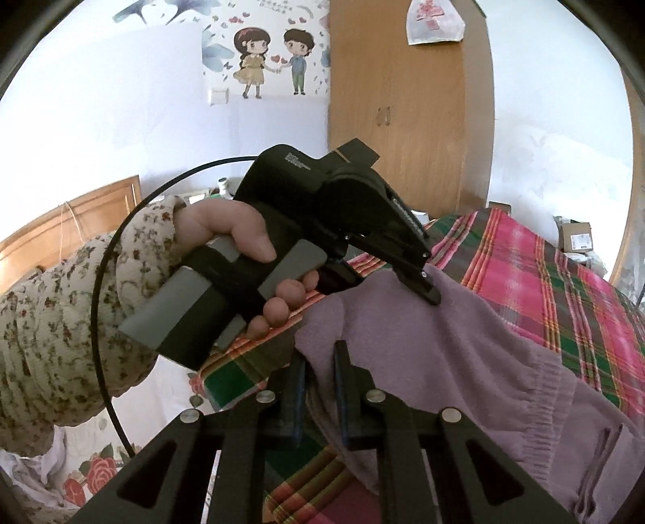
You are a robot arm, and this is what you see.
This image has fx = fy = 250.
Measured point to point, the wooden wardrobe at pixel (403, 121) and pixel (294, 144) are 0.61 meters apart.
Measured point to point, the purple knit garment at pixel (464, 355) and pixel (149, 127) are 1.29 meters apart.
Measured point to point, pixel (188, 169) and pixel (304, 279) are 1.14 meters apart.
Measured point to point, pixel (472, 406) and pixel (527, 230) are 0.59 meters apart.
Of the two, the purple knit garment at pixel (464, 355) and the wooden wardrobe at pixel (403, 121), the farther is the wooden wardrobe.
Weighing pixel (396, 285) against pixel (527, 230) for camera distance, the nearer is pixel (396, 285).
In this photo, of pixel (188, 169) and pixel (294, 144), the one closer to the camera is pixel (188, 169).
The range from the camera to pixel (149, 127) is 0.75 meters.
